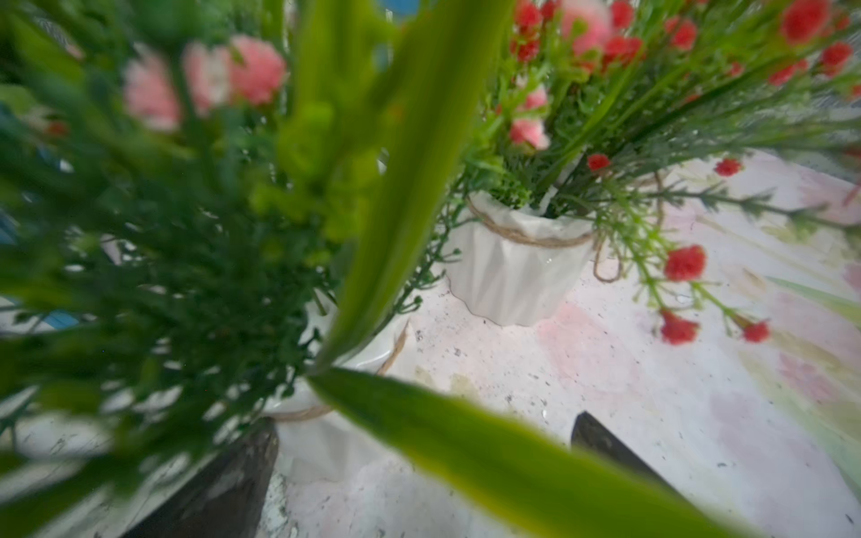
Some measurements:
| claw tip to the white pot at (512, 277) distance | 10 cm |
